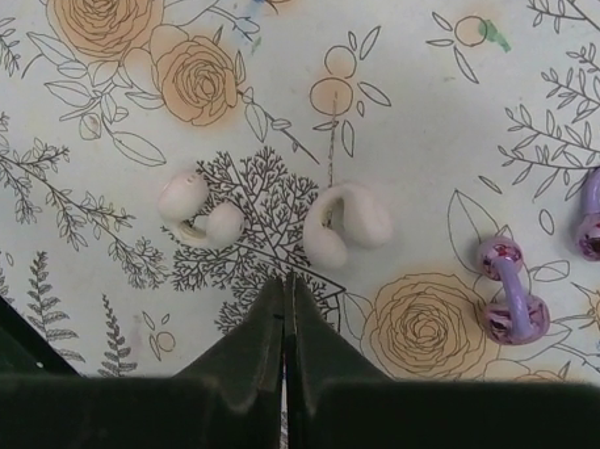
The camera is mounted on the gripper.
Input: For alignment with the earbud near column 366, row 222, what lateral step should the arm take?
A: 24 mm left
B: 24 mm right
Output: B
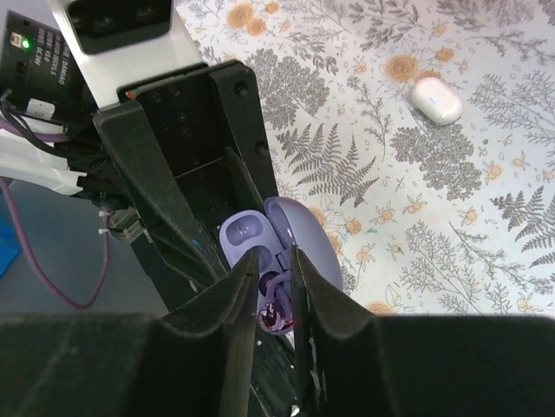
Input: For alignment with the purple charging case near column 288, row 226, what lateral step should the arm take (mm)? A rough figure will do.
Output: 6 mm right.
